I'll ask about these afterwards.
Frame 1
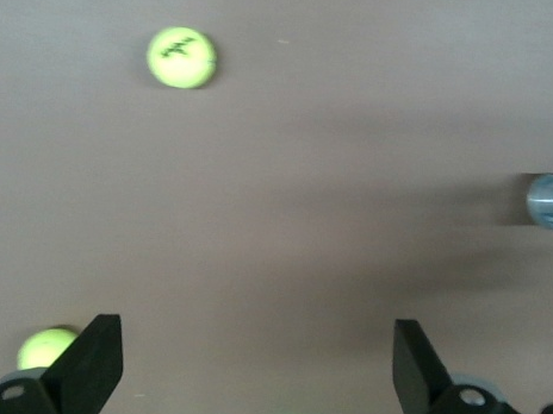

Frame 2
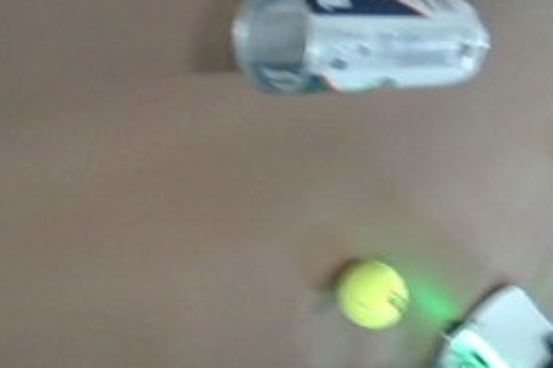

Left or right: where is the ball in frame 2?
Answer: Right
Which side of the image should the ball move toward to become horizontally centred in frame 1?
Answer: Right
